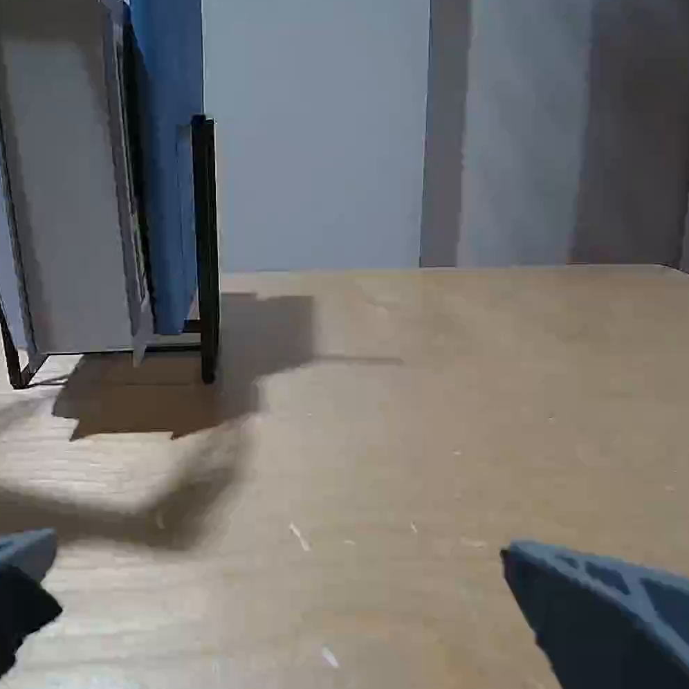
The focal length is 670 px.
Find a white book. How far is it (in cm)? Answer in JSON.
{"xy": [52, 34], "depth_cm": 23.9}
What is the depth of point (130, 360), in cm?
40.2
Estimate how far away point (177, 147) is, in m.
0.327
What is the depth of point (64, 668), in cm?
17.9
